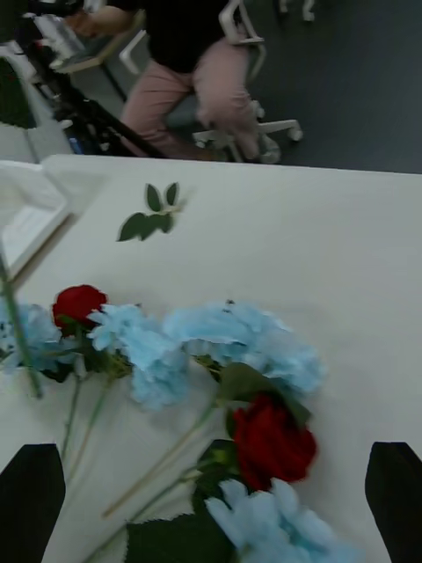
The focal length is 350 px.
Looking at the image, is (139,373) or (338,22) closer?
(139,373)

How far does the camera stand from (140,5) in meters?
1.28

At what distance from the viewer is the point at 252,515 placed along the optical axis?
248 mm

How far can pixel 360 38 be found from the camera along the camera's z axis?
2.04 meters

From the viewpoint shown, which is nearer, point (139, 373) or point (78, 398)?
point (139, 373)

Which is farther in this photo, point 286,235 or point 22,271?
point 22,271

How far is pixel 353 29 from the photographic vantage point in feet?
6.98

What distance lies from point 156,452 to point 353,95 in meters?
2.00

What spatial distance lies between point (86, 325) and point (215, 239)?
0.23m

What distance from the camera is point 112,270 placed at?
60.9 cm

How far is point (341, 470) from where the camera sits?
0.992 feet

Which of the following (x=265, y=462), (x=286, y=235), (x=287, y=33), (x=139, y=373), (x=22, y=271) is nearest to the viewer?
(x=265, y=462)

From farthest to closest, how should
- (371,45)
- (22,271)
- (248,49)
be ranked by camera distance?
1. (371,45)
2. (248,49)
3. (22,271)

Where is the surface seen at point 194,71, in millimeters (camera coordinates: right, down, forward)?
(-48, -856, 1390)

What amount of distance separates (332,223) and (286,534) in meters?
0.35

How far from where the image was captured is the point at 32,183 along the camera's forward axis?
81.0 centimetres

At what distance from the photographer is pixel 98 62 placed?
1.61 meters

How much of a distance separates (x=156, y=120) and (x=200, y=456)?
147.9cm

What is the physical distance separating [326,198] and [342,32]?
2.35m

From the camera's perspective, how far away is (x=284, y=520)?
248 mm

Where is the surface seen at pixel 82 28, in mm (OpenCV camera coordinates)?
(-426, -871, 1170)

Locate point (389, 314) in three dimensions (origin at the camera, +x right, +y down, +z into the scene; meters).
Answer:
(0.190, 0.033, 0.358)

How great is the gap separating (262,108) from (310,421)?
83.91 inches
